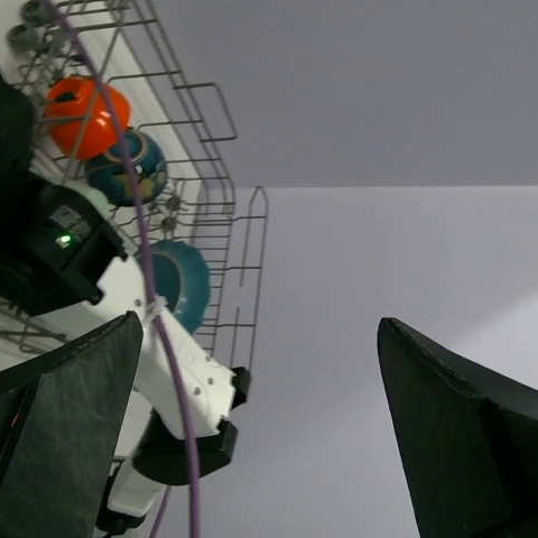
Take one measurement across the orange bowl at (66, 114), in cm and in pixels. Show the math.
Actual span ~ 9.7 cm
Edges: (60, 81), (94, 155)
Apparent span = sqrt((94 - 60)**2 + (155 - 81)**2) = 81 px
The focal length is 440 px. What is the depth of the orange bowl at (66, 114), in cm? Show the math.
Distance = focal length * actual span / apparent span = 440 * 9.7 / 81 = 52.7 cm
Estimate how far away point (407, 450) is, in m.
0.12
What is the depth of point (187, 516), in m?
0.90
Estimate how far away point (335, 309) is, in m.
1.02
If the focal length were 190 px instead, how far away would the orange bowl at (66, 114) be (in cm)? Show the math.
Distance = focal length * actual span / apparent span = 190 * 9.7 / 81 = 22.8 cm
